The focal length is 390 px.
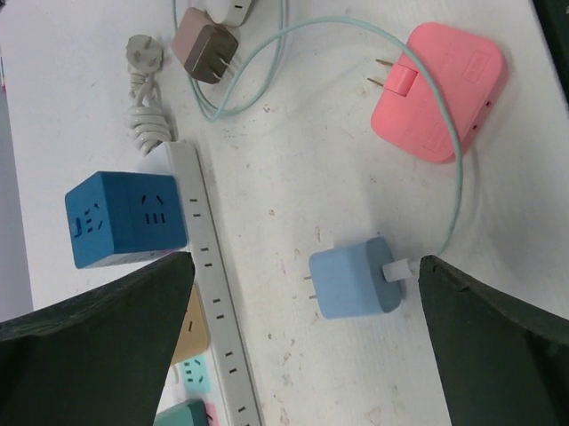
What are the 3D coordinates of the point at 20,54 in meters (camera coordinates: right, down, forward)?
(-0.398, -0.241, 0.617)

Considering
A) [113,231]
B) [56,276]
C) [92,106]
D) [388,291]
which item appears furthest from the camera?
[56,276]

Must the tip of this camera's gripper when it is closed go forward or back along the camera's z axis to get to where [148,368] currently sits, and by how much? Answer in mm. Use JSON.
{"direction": "back", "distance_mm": 34}

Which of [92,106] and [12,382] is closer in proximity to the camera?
[12,382]

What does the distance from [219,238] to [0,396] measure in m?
0.265

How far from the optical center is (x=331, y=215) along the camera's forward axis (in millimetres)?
255

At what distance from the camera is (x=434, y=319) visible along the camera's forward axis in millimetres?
124

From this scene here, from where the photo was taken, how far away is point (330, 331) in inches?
10.10

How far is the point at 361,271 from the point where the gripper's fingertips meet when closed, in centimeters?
7.1

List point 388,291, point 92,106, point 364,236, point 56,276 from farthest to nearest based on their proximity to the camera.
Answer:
point 56,276, point 92,106, point 364,236, point 388,291

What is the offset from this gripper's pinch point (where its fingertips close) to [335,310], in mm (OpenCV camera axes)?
(22, 38, 74)

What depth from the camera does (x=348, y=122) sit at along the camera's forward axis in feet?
0.804

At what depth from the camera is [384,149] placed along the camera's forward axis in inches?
9.02

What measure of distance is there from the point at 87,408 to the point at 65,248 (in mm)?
506

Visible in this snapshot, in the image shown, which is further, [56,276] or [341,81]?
[56,276]

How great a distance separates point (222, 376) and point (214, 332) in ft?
0.108

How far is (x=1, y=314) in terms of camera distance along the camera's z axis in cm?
60.8

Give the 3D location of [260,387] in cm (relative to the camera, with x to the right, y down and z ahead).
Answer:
(-1.8, 13.6, 30.0)

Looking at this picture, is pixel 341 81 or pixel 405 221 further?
pixel 341 81

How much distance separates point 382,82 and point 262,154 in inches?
4.19

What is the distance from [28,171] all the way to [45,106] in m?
0.111

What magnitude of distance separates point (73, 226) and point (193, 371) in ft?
0.464

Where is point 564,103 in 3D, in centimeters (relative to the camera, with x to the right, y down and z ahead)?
(13.1, -5.2, 16.8)

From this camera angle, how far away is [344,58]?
9.70 inches

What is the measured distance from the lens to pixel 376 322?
0.234 m

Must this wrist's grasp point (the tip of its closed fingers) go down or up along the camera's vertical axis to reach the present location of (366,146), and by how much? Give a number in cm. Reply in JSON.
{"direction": "up", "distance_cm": 6.0}

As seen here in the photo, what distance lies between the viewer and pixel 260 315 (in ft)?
0.983
